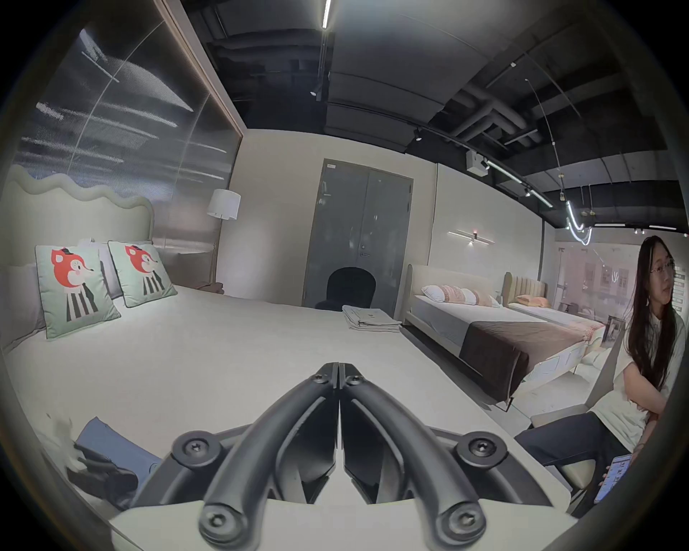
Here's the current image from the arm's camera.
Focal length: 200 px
Question: What's the length of the vector from the point at 284,147 to the point at 417,367 (m)?
Answer: Approximately 3.25 m.

Question: What's the distance from my viewpoint to the point at 284,147 (m)?
Answer: Approximately 2.63 m.

Question: Relative to the point at 197,188, how far back does the point at 357,118 sit (m)?
Answer: Approximately 0.39 m.

